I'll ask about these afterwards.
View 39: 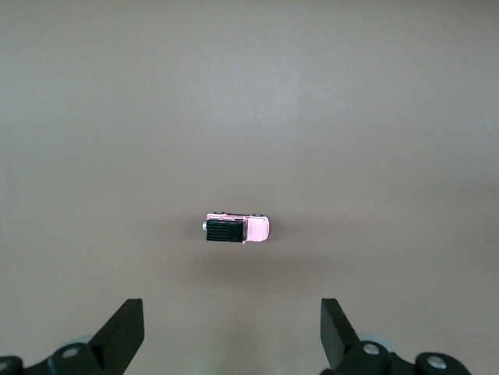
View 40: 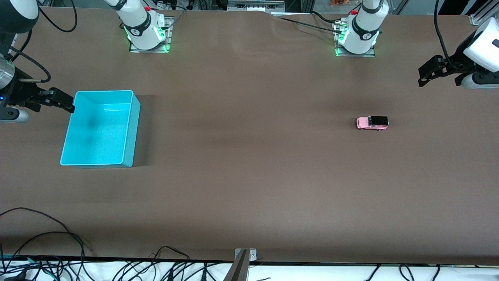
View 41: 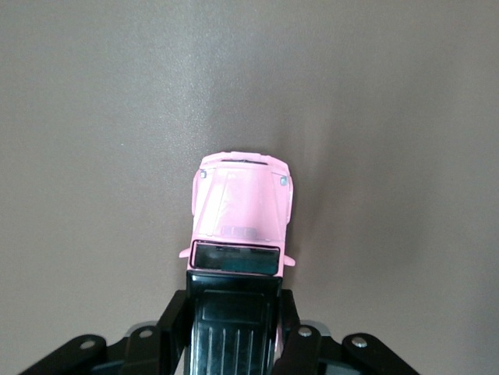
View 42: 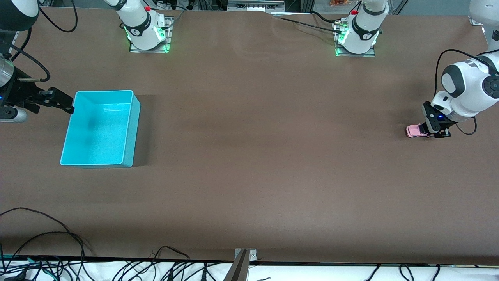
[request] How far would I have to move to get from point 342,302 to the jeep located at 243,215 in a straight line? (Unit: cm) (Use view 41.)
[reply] It comes to 9.4 centimetres.
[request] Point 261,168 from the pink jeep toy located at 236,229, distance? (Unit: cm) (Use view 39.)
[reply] The distance is about 13.0 centimetres.
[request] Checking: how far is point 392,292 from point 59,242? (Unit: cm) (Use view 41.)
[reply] Around 20.3 centimetres, point to point.
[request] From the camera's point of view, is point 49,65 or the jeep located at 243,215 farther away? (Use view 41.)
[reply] The more distant is point 49,65.
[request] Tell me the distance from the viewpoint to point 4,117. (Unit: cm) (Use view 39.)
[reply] That's 61.6 centimetres.
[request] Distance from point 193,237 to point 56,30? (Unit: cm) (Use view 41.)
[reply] Around 13.2 centimetres.
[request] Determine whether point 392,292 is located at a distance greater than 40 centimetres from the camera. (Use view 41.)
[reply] No
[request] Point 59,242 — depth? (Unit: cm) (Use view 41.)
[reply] Somewhere near 18.0 centimetres.
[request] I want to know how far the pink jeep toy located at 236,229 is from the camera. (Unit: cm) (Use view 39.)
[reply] Estimated at 58.0 centimetres.
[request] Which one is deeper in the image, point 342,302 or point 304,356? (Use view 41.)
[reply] It would be point 342,302.
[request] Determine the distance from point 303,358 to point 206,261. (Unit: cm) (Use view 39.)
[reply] The distance is about 30.7 centimetres.
